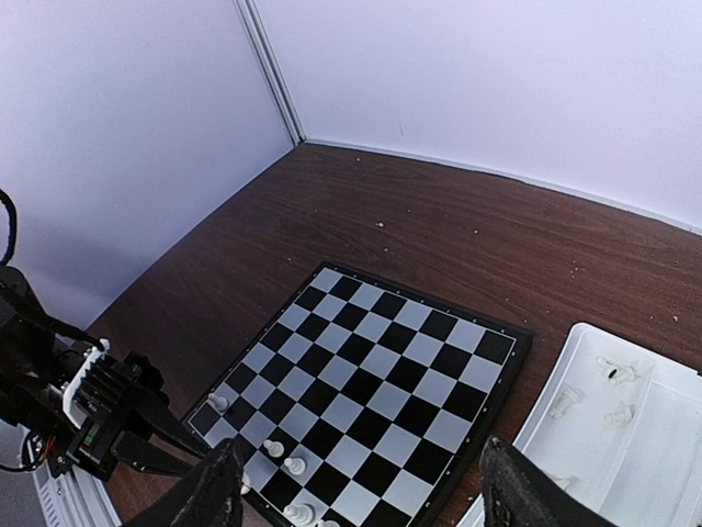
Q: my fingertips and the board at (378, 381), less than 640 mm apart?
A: Yes.
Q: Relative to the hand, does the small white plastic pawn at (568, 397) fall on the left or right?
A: Right.
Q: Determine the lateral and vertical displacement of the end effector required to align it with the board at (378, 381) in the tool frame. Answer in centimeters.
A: Right 1.9 cm and down 15.9 cm.
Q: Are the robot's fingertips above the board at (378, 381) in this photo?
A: No.
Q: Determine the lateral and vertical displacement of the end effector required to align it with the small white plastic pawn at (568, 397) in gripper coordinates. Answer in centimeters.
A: Right 18.7 cm and down 13.7 cm.
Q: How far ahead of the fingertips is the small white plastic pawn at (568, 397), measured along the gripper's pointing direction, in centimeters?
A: 14.6 cm.
